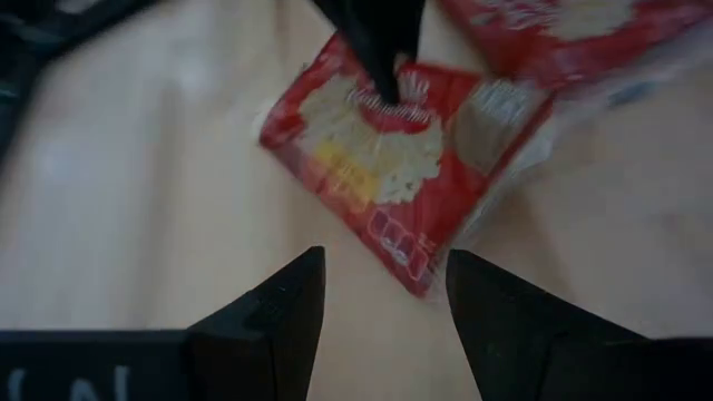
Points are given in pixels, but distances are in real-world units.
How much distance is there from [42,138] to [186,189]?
273 millimetres

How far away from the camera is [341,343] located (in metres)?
0.186

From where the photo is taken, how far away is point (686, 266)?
0.494 feet

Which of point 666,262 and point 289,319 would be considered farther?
point 666,262

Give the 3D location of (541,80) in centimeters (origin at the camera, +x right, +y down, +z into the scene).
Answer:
(10.1, -6.8, 19.8)

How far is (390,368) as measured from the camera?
17.3cm

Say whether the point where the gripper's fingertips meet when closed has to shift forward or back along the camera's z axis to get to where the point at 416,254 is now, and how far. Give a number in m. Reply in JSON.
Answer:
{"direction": "forward", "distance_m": 0.050}

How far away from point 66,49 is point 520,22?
0.608m

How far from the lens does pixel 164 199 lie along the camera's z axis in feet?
0.949

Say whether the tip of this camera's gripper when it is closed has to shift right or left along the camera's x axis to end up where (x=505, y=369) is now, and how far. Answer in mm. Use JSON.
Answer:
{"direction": "right", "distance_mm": 20}

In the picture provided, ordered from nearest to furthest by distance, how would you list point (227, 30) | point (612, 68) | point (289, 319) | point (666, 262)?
point (289, 319), point (666, 262), point (612, 68), point (227, 30)

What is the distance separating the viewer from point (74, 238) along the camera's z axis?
0.308m

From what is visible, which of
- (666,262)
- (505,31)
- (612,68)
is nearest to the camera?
(666,262)

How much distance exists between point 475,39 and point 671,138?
0.407 feet

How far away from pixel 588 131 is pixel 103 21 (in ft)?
1.988

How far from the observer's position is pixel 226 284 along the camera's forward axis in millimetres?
229

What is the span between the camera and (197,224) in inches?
10.35

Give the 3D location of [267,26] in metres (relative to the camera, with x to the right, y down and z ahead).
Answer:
(-0.089, -0.175, 0.352)

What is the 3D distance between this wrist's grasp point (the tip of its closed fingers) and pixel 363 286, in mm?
91

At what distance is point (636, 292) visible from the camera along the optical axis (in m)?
0.152

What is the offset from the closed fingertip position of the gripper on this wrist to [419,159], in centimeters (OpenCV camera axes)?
(1.7, -3.9, 5.0)

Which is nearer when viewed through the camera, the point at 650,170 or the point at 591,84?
the point at 650,170

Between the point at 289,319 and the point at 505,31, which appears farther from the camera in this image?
the point at 505,31

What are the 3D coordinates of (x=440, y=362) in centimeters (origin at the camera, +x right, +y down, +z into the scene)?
(3.8, 7.3, 16.6)

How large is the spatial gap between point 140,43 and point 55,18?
0.236 meters

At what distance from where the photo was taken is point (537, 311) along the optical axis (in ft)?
0.219

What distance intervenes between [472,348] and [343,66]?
13.2cm
